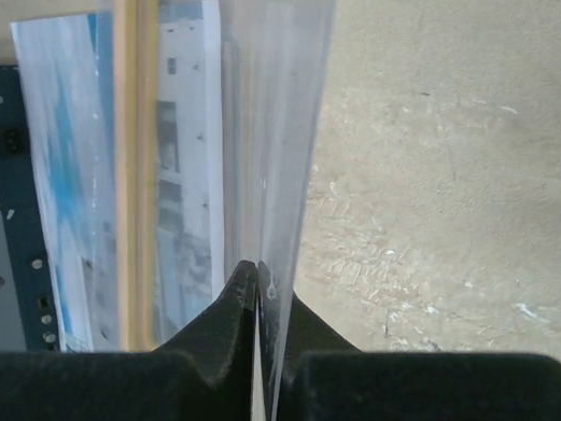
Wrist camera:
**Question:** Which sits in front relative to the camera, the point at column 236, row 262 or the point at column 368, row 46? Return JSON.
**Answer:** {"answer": "point at column 368, row 46"}

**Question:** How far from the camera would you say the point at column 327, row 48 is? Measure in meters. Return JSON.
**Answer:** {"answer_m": 0.205}

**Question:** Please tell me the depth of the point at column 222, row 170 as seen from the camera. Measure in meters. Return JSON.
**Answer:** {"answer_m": 0.268}

